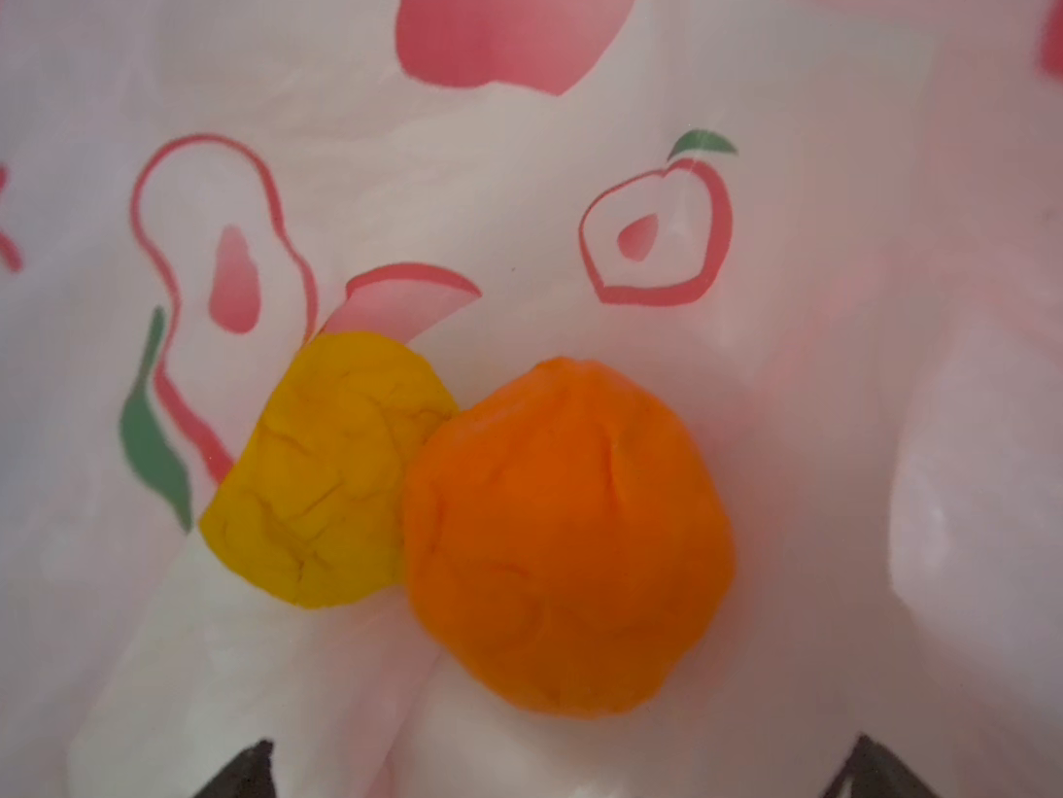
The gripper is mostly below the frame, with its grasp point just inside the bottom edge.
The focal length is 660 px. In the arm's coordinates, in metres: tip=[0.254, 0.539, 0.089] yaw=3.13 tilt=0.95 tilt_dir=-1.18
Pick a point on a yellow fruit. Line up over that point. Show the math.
Yellow fruit: pixel (298, 522)
Where the gripper would land: (703, 741)
Offset right in the picture ≈ -0.085 m
Offset up in the picture ≈ 0.048 m
Picture right, in the arm's axes = (cos(yaw), sin(yaw)) = (cos(3.13), sin(3.13)) = (-1.000, 0.012)
Picture up, in the arm's axes = (-sin(yaw), cos(yaw)) = (-0.012, -1.000)
Move = offset right * picture right + offset up * picture up = -0.085 * (-1.000, 0.012) + 0.048 * (-0.012, -1.000) = (0.084, -0.049) m
New position = tip + move = (0.254, 0.539) + (0.084, -0.049) = (0.338, 0.490) m
Length of the move = sqrt(0.084^2 + (-0.049)^2) = 0.097 m
Lined up already (within 0.02 m)? 0.097 >= 0.02, so no
